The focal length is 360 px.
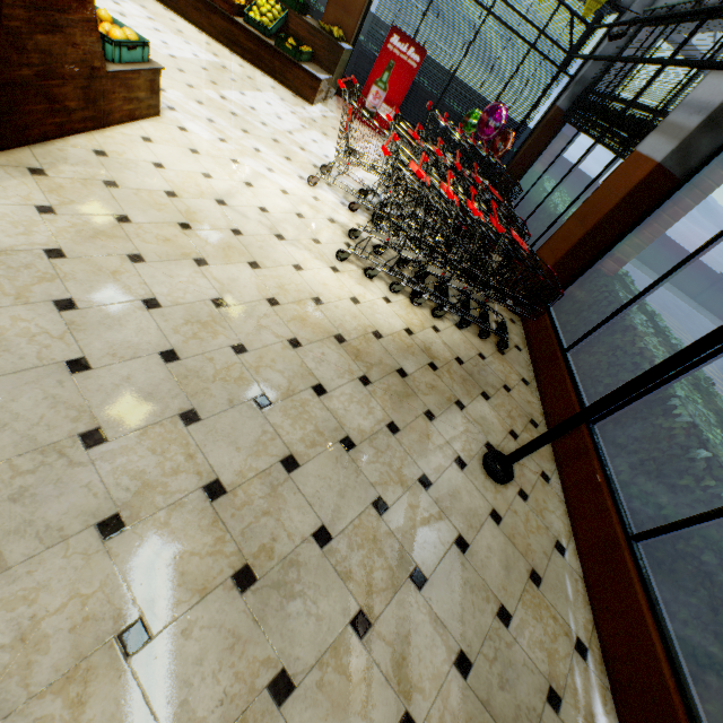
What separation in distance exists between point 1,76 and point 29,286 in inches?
59.1

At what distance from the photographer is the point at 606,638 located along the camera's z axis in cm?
238

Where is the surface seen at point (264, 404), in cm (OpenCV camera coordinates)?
(-62, 28, 231)

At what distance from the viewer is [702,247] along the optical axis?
3283mm

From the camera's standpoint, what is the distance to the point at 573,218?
4.85 m

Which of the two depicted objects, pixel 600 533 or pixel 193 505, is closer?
pixel 193 505

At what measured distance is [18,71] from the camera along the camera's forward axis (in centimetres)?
241

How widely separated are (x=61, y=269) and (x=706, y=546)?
4.43 m

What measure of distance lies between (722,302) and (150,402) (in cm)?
2493

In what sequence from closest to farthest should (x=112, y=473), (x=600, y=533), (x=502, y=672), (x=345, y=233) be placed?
1. (x=112, y=473)
2. (x=502, y=672)
3. (x=600, y=533)
4. (x=345, y=233)

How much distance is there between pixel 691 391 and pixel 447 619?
9.64 feet

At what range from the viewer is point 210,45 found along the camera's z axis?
629 centimetres

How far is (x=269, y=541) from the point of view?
6.00 feet

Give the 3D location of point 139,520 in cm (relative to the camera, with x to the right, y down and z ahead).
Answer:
(-100, 72, 163)

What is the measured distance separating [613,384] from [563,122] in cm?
708

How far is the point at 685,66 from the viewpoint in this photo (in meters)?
3.34

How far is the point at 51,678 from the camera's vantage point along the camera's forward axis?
1.24 meters

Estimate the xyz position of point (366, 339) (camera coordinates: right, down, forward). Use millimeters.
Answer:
(46, -198, 3242)

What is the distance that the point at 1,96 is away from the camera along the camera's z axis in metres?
2.39

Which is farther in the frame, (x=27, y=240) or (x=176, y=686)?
(x=27, y=240)

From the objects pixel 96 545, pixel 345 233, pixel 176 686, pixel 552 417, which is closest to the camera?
pixel 176 686

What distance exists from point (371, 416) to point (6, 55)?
3.33 meters

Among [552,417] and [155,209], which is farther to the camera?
[552,417]
